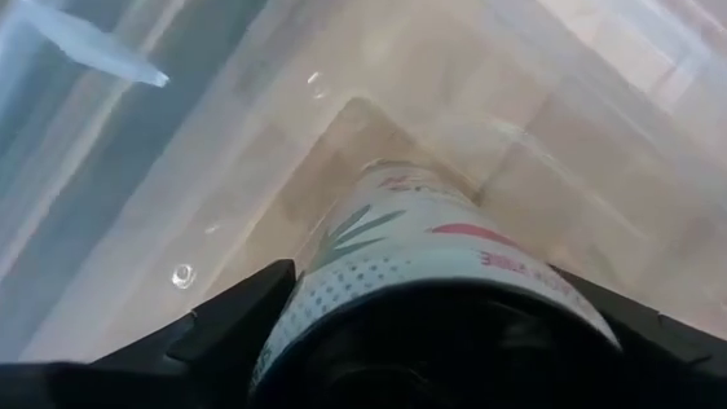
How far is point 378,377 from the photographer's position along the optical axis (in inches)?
2.76

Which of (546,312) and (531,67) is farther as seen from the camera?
(531,67)

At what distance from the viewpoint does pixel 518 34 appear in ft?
0.641

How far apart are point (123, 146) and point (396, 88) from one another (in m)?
0.137

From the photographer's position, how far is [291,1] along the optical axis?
0.644 feet

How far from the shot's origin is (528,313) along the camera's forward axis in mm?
70

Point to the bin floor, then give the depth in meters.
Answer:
[383, 123], 0.204 meters

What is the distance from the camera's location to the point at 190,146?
209mm

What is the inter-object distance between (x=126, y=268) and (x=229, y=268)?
0.054 meters

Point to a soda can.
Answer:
(409, 246)

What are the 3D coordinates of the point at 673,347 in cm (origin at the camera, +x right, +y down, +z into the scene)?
(4.7, 2.2, 6.2)

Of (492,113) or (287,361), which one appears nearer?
(287,361)

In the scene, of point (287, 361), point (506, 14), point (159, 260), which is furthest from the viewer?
point (159, 260)

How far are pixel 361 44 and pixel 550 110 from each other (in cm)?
9.7

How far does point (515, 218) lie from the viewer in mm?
209

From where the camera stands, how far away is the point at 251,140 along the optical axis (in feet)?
0.680

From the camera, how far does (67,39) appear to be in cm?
19.9

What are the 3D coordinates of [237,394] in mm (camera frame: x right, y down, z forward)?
(-22, 32, 72)

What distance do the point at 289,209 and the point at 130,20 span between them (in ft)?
0.378
